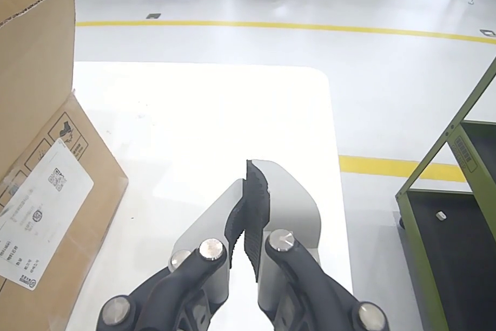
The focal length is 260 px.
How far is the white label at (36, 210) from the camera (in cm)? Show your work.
True size ≈ 13.1 cm
Endpoints: (0, 275), (70, 151)
Size in pixels = √((70 - 0)² + (275 - 151)²) = 142 px
Distance from the camera = focal length · true size / size in pixels = 260 · 13.1 / 142 = 24.0 cm
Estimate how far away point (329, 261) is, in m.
0.32
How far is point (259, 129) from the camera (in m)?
0.45
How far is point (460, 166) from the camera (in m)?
0.65
